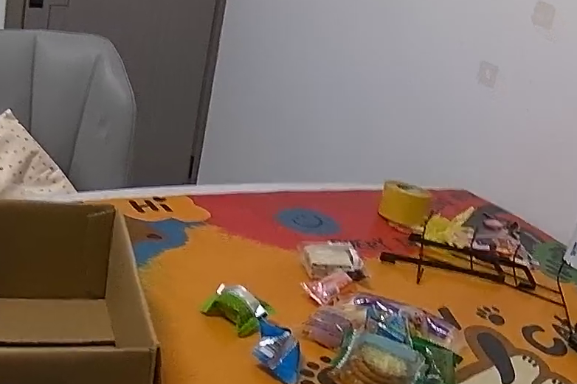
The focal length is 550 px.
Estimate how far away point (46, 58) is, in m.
1.17
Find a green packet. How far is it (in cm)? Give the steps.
Position in the image: (233, 301)
Opposite edges: (214, 293), (258, 324)
Size in pixels = sqrt((258 - 214)^2 + (324 - 293)^2) = 54 px
Physical size ≈ 5.1 cm
Depth = focal length * physical size / size in pixels = 550 * 5.1 / 54 = 51.9 cm
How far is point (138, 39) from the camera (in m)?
2.06
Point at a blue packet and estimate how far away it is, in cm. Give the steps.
Position in the image: (278, 351)
Opposite edges: (256, 342), (301, 363)
Size in pixels = sqrt((301 - 256)^2 + (363 - 342)^2) = 50 px
Physical size ≈ 4.4 cm
Depth = focal length * physical size / size in pixels = 550 * 4.4 / 50 = 48.4 cm
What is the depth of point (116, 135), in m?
1.18
